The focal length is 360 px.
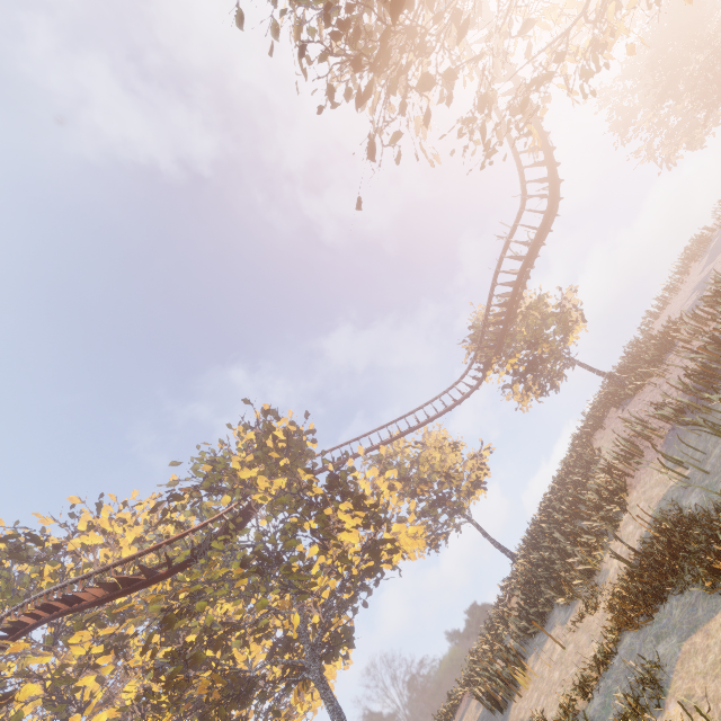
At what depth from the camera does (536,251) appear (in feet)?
69.4

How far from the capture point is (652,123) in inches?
1478

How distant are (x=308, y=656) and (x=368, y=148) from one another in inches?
817

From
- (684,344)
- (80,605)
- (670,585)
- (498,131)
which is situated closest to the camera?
(670,585)

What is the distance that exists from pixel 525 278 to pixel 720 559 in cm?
1862

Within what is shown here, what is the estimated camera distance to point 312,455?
25.5 metres

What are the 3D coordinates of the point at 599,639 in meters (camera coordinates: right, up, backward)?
(6.22, -7.24, -9.36)

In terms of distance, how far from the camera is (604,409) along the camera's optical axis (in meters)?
28.4

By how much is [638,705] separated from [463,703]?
2213 centimetres

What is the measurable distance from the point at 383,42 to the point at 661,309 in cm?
3676

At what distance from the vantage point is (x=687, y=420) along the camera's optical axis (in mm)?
11180

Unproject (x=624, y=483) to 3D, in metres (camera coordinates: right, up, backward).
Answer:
(10.28, -4.80, -14.02)

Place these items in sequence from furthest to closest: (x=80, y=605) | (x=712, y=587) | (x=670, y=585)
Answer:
1. (x=80, y=605)
2. (x=670, y=585)
3. (x=712, y=587)

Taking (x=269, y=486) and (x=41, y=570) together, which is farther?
(x=41, y=570)

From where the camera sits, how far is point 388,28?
6172 mm

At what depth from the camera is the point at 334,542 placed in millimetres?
16531

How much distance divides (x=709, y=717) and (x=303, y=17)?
1652cm

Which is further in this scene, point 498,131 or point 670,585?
point 498,131

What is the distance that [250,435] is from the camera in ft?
75.3

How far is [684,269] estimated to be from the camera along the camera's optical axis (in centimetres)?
3044

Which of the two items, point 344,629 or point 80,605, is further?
point 344,629

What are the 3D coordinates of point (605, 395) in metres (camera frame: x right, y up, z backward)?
(18.47, -2.67, -27.17)

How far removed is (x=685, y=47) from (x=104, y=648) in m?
55.8
